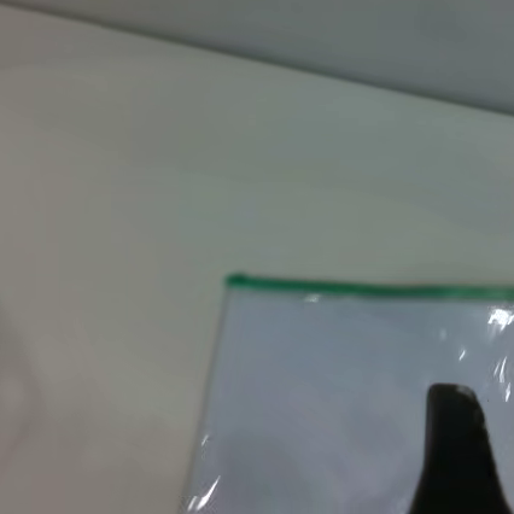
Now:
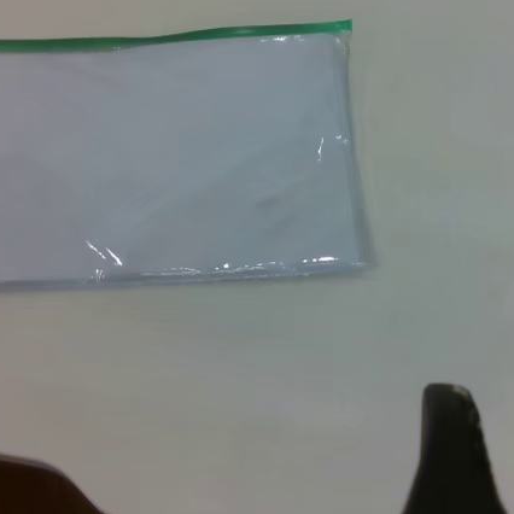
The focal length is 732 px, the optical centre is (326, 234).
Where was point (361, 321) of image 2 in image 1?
out of view
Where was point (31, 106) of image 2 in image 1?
[286, 353]
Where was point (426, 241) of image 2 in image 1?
out of view
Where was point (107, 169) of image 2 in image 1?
[340, 430]
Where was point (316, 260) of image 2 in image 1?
out of view
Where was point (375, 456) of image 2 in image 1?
out of view
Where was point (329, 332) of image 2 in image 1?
out of view
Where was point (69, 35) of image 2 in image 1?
[323, 279]
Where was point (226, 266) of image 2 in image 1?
out of view
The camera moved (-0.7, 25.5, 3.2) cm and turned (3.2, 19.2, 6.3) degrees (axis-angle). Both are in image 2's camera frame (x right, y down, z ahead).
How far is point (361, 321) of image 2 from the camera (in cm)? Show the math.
Same point in image 1: out of view, so can't triangulate
Depth by eye ≈ 50.4 cm
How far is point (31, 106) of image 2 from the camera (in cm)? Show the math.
Same point in image 1: (286, 353)
Lens distortion: small
Corrected for the turn = (286, 353) rotated by (-3.2, -19.2, -6.3) degrees = (41, 425)
Shift in y = 425 − 106 = 319 px
Pixels from centre = 425 − 234 = 191 px
Depth = (focal length × move down − pixels from centre × move ahead) ÷ shift = (732 × 25.5 − 191 × 3.2) ÷ 319 = (18666 − 611.2) ÷ 319 = 18054.8 ÷ 319 = 56.6 cm
